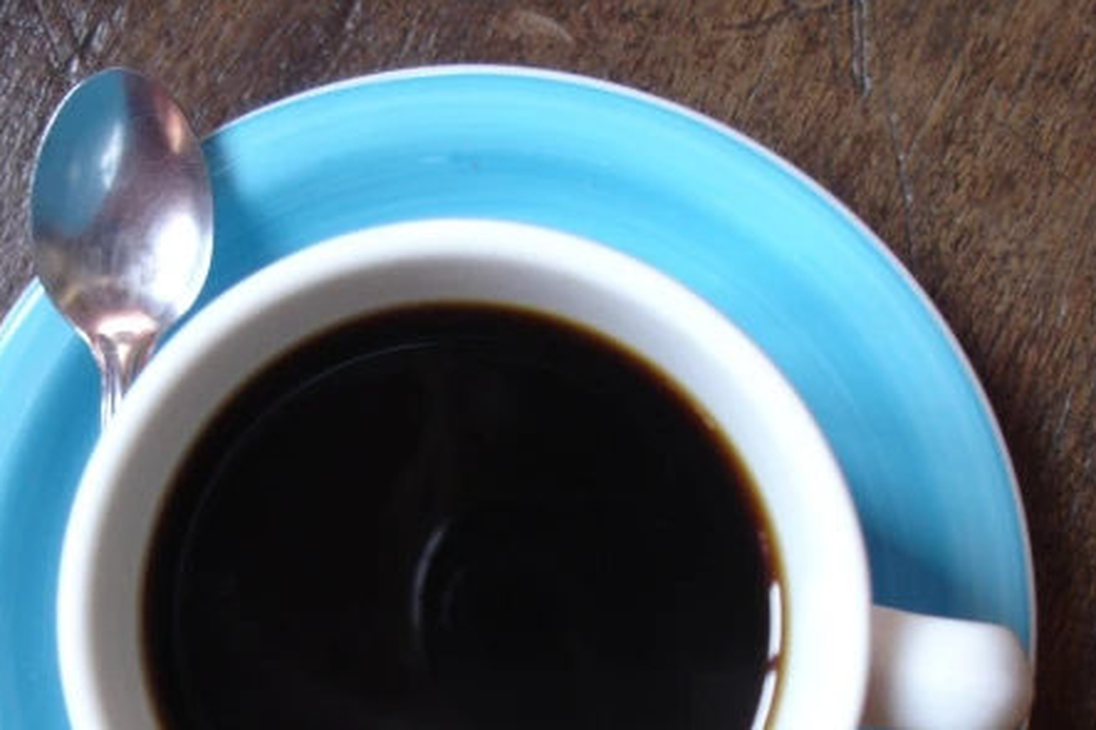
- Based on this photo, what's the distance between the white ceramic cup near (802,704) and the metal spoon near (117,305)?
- It's about 10.6 centimetres.
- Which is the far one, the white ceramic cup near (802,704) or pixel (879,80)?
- The more distant is pixel (879,80).
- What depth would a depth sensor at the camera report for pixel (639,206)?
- I'd say 26.3 centimetres.
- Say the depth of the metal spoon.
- Looks like 26.7 centimetres.
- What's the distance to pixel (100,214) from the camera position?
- Approximately 27.4 centimetres.
